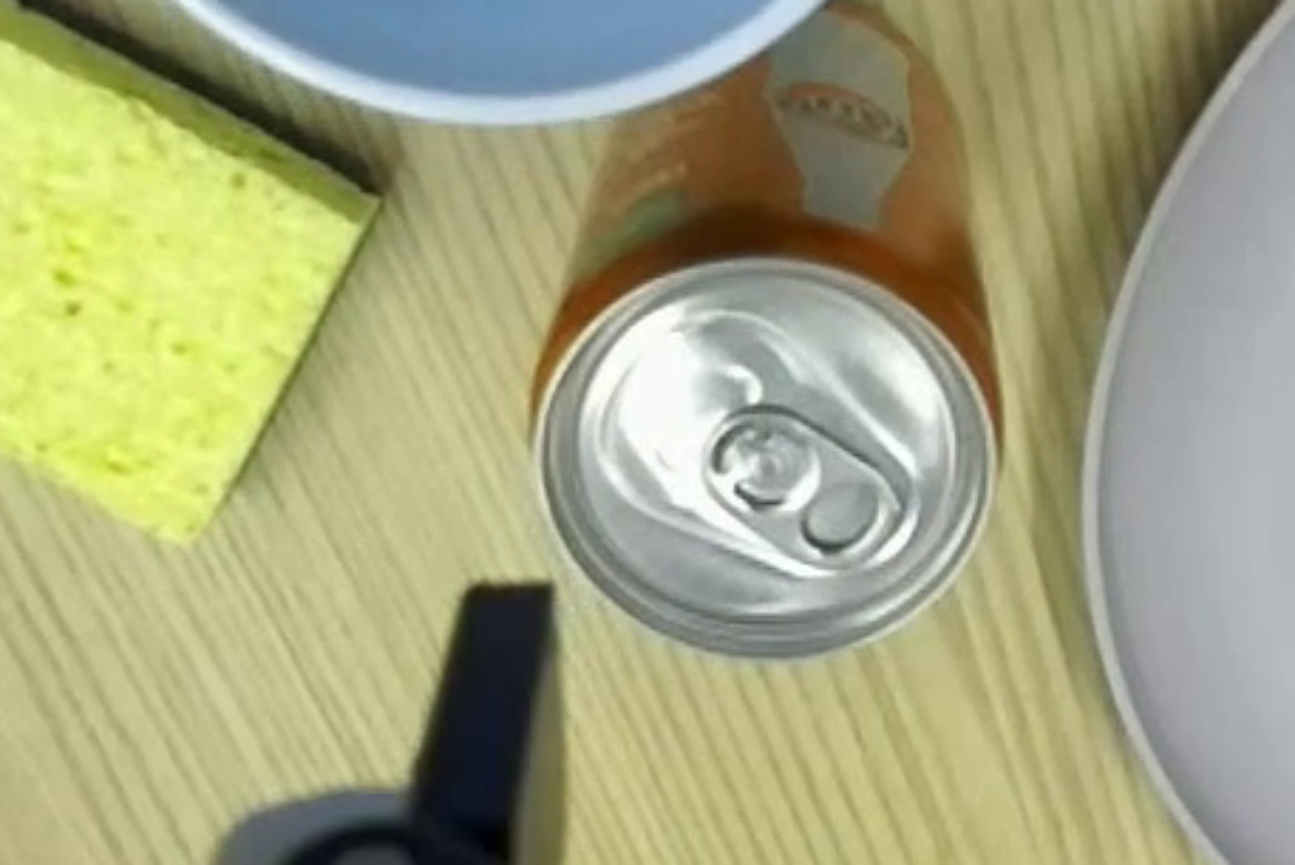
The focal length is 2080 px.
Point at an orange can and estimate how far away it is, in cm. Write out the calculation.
Position in the image: (769, 375)
Edge pixels: (540, 371), (985, 302)
Size in pixels = sqrt((985 - 540)^2 + (371 - 302)^2) = 450 px
Physical size: about 5.2 cm
Distance = focal length * physical size / size in pixels = 2080 * 5.2 / 450 = 24.0 cm
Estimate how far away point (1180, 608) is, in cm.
36.0
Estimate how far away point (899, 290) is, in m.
0.231
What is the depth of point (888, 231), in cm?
24.4
